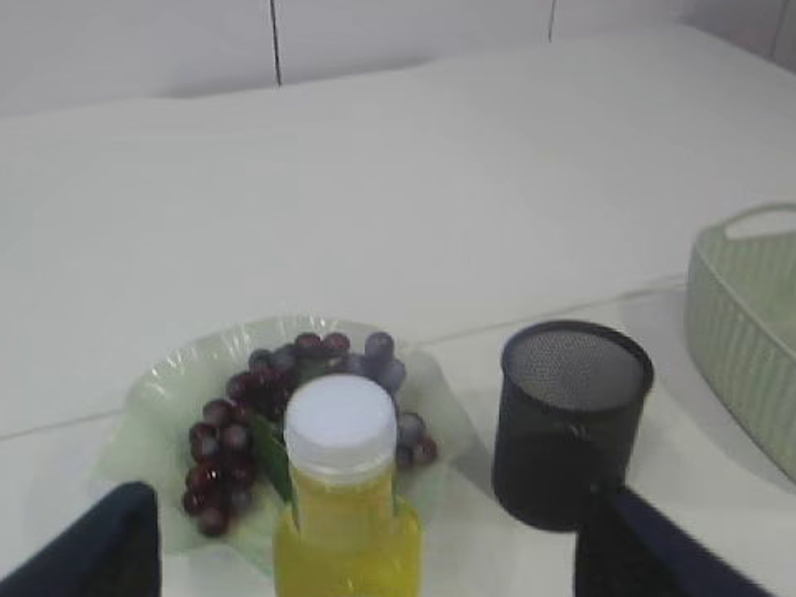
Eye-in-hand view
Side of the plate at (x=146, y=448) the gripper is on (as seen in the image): right
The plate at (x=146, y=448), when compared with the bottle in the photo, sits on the left.
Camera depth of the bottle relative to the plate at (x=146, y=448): closer.
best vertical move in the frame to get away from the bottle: up
